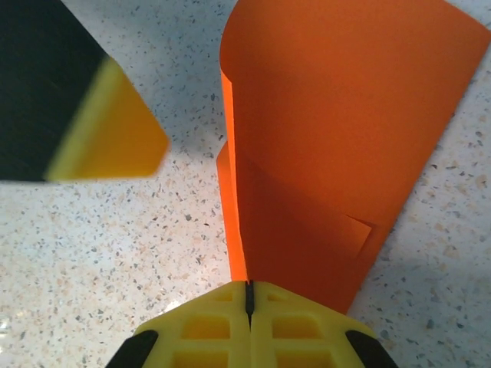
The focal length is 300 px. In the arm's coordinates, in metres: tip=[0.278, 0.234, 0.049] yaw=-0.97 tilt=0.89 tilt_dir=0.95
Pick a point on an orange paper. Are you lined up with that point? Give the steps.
Orange paper: pixel (343, 90)
Spot straight below the gripper: (289, 299)
Gap right in the picture ≈ 0.035 m
Gap up in the picture ≈ 0.091 m
Picture right, in the arm's axes = (cos(yaw), sin(yaw)) = (cos(-0.97), sin(-0.97)) = (0.565, -0.825)
Picture up, in the arm's axes = (-sin(yaw), cos(yaw)) = (0.825, 0.565)
Move = gap right × picture right + gap up × picture up = 0.035 × (0.565, -0.825) + 0.091 × (0.825, 0.565) = (0.095, 0.023) m
New position = tip + move = (0.278, 0.234) + (0.095, 0.023) = (0.373, 0.257) m
Length of the move = √(0.095² + 0.023²) = 0.098 m
Lined up (within 0.02 m)? 0.098 ≥ 0.02, so no
